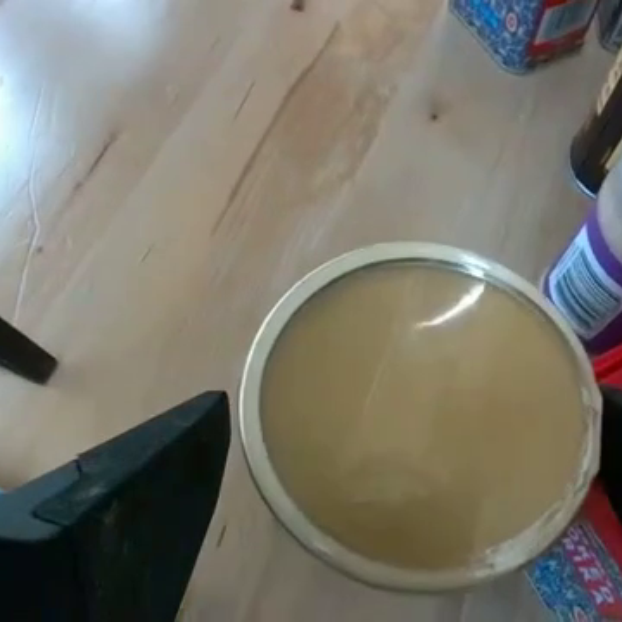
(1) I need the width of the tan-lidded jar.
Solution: approximately 0.058 meters
